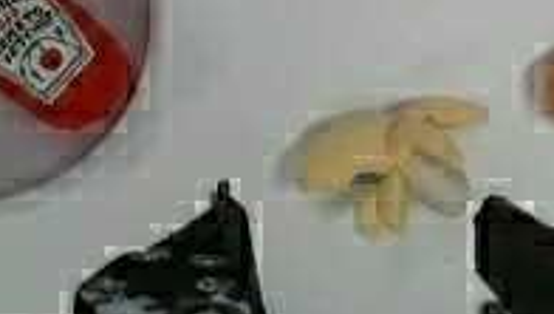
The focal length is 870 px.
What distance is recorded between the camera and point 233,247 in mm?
139

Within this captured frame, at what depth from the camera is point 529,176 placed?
0.58 meters

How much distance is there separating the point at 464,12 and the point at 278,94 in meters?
0.13

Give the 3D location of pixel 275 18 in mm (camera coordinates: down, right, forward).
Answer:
(-88, -1, 549)

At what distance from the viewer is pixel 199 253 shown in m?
0.14

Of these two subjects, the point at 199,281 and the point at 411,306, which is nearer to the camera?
the point at 199,281

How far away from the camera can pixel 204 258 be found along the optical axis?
135 millimetres

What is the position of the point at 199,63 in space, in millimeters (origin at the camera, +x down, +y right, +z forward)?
(-59, -49, 545)

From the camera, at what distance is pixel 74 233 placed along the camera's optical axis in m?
0.55

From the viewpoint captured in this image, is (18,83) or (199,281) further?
(18,83)

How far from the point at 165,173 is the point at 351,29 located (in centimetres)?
15.0

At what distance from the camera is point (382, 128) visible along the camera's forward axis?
0.55 metres

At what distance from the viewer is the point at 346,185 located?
555 millimetres

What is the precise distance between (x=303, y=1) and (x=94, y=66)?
0.472 feet

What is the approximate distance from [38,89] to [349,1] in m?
0.20

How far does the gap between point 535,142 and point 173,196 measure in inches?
9.22

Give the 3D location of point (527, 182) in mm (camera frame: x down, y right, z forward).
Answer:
(15, 159, 580)

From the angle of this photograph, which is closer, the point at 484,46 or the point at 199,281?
the point at 199,281

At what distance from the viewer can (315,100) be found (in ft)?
1.84

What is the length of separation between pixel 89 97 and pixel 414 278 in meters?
0.24

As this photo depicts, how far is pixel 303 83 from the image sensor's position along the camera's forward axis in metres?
0.56
